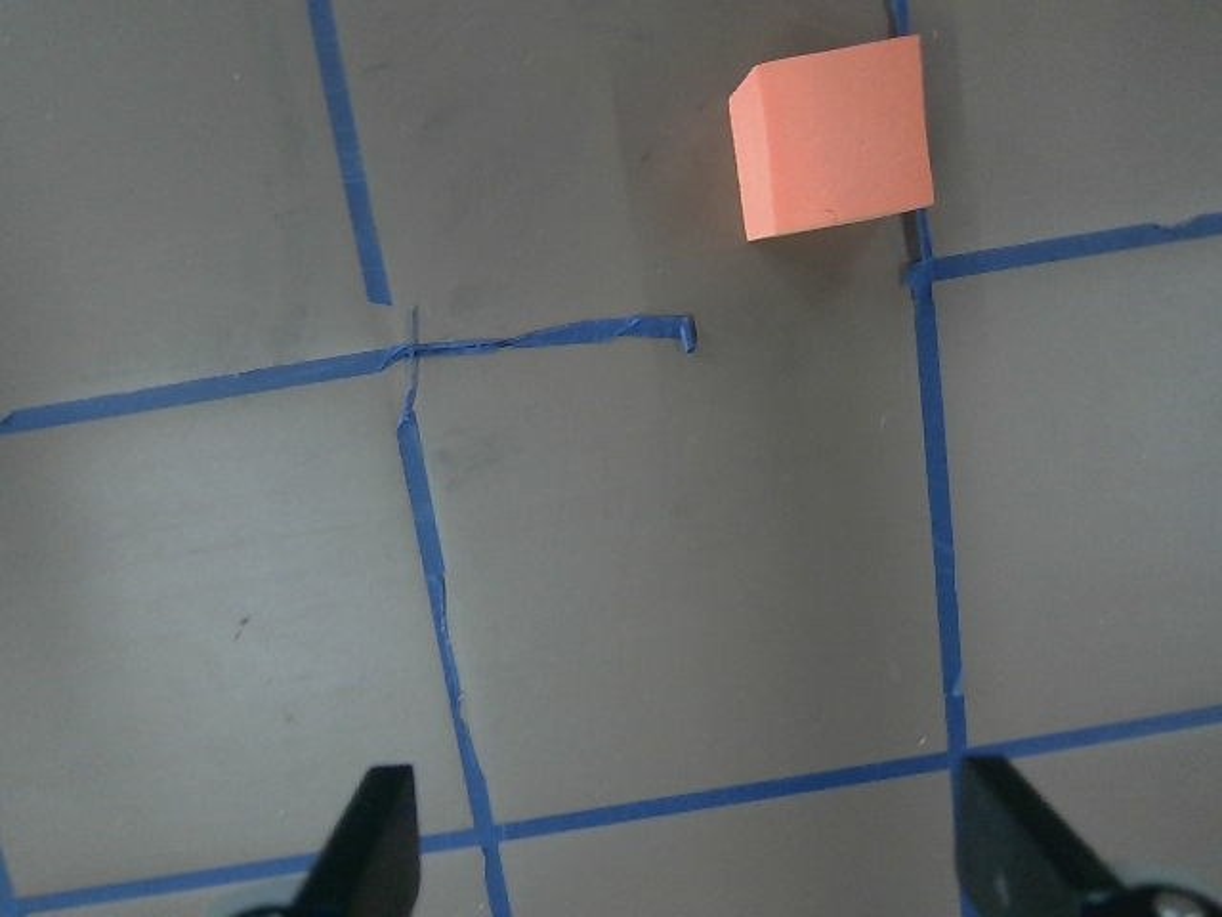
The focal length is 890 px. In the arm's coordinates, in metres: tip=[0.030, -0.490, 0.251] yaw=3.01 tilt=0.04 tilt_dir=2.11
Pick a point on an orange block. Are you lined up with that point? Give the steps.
Orange block: at (829, 125)
Spot straight below the gripper: (632, 511)
Error right in the picture ≈ 0.073 m
Error up in the picture ≈ 0.156 m
Picture right, in the arm's axes = (cos(yaw), sin(yaw)) = (cos(3.01), sin(3.01)) = (-0.991, 0.131)
Picture up, in the arm's axes = (-sin(yaw), cos(yaw)) = (-0.131, -0.991)
Move = error right * picture right + error up * picture up = 0.073 * (-0.991, 0.131) + 0.156 * (-0.131, -0.991) = (-0.093, -0.145) m
New position = tip + move = (0.030, -0.490) + (-0.093, -0.145) = (-0.063, -0.635) m
Length of the move = sqrt((-0.093)^2 + (-0.145)^2) = 0.172 m
Lined up (within 0.02 m)? 0.172 >= 0.02, so no
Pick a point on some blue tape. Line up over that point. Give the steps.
Blue tape: at (340, 123)
Spot straight below the gripper: (632, 511)
Error right in the picture ≈ -0.121 m
Error up in the picture ≈ 0.174 m
Picture right, in the arm's axes = (cos(yaw), sin(yaw)) = (cos(3.01), sin(3.01)) = (-0.991, 0.131)
Picture up, in the arm's axes = (-sin(yaw), cos(yaw)) = (-0.131, -0.991)
Move = error right * picture right + error up * picture up = -0.121 * (-0.991, 0.131) + 0.174 * (-0.131, -0.991) = (0.097, -0.188) m
New position = tip + move = (0.030, -0.490) + (0.097, -0.188) = (0.127, -0.678) m
Length of the move = sqrt(0.097^2 + (-0.188)^2) = 0.212 m
Already lined up (within 0.02 m)? 0.212 >= 0.02, so no
